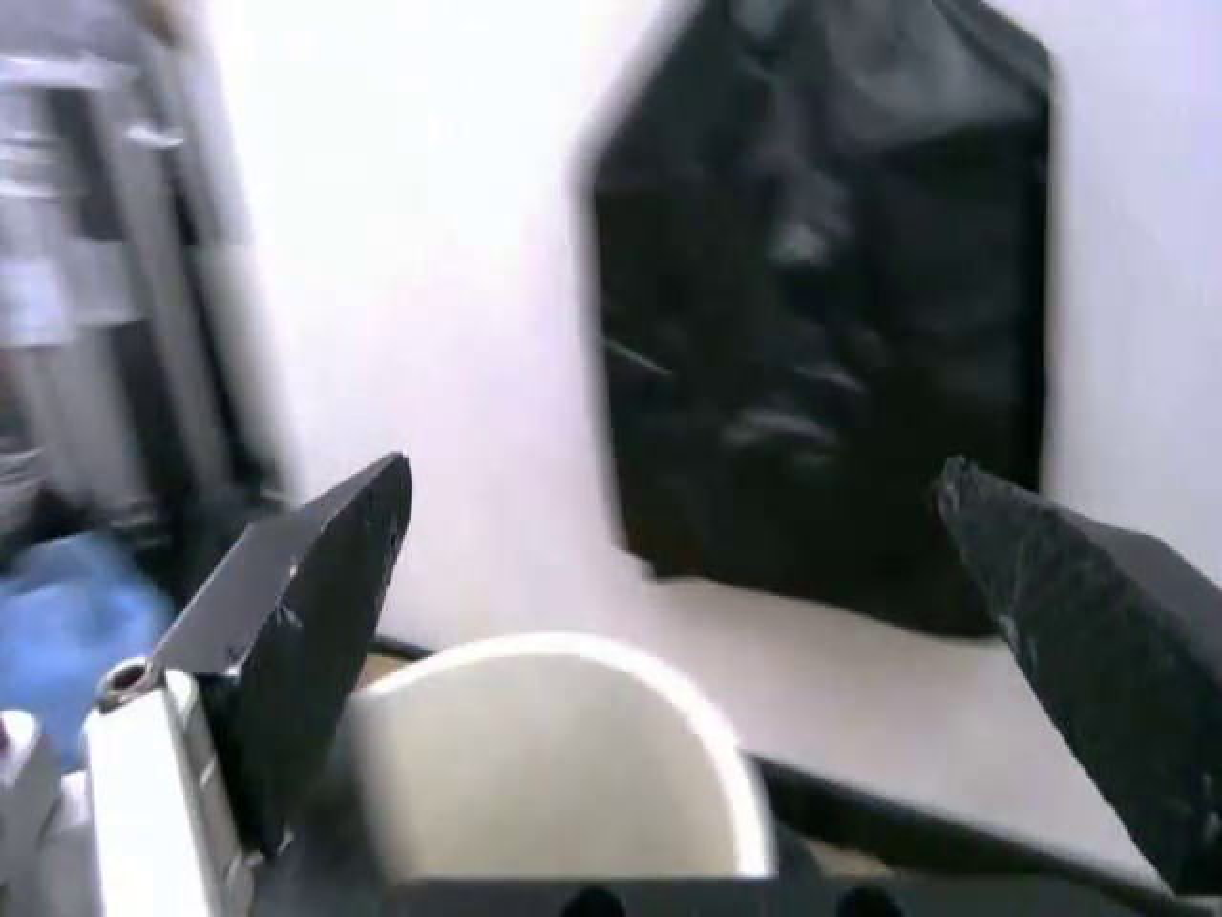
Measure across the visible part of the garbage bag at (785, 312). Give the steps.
Physical size ≈ 29.1 cm
Edge pixels: (598, 309), (1042, 318)
Size in pixels = √((1042 − 598)² + (318 − 309)²) = 444 px
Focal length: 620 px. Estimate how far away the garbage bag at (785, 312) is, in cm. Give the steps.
Depth = focal length × physical size / size in pixels = 620 × 29.1 / 444 = 40.6 cm
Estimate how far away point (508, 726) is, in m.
0.371
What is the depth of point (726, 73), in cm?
39.6
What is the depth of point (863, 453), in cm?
39.5
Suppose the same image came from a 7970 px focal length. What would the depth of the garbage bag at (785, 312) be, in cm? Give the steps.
Depth = focal length × physical size / size in pixels = 7970 × 29.1 / 444 = 522.4 cm
